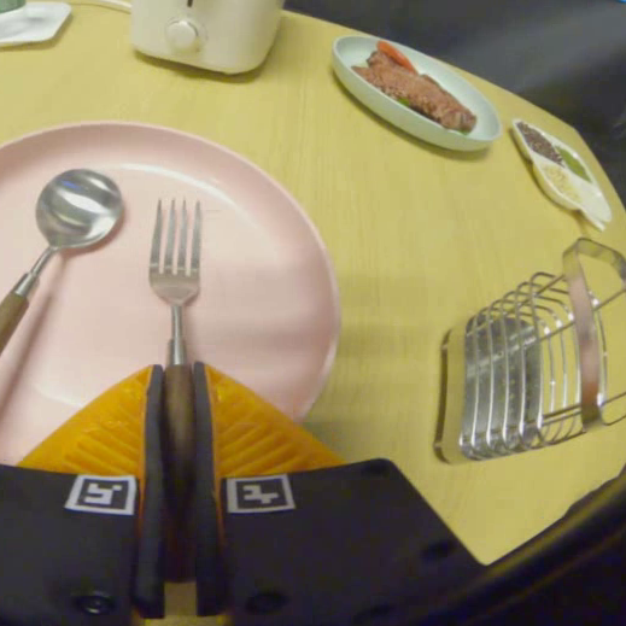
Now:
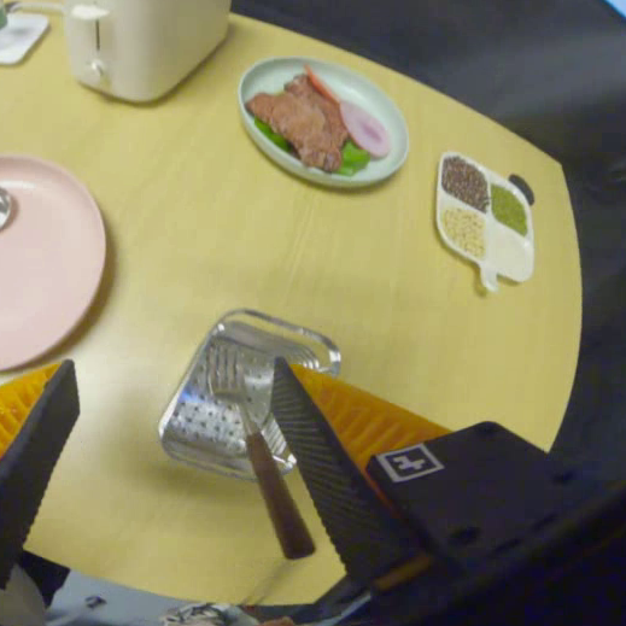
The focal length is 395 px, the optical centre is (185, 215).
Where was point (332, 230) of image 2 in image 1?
[478, 193]
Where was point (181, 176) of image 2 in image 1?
[321, 148]
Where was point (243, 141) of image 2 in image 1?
[357, 114]
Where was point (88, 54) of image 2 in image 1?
[174, 12]
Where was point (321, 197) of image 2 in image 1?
[449, 163]
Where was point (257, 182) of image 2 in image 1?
[396, 151]
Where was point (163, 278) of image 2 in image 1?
[367, 265]
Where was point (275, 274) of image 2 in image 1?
[462, 242]
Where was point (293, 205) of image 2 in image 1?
[437, 171]
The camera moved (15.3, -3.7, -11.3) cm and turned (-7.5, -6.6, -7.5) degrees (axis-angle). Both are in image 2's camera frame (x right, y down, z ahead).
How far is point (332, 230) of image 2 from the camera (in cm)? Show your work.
In image 1: (478, 193)
Lens distortion: too large to triangulate
Estimated depth ≈ 35.9 cm
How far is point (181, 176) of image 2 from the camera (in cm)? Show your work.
In image 1: (321, 148)
Lens distortion: too large to triangulate
Estimated depth ≈ 38.4 cm
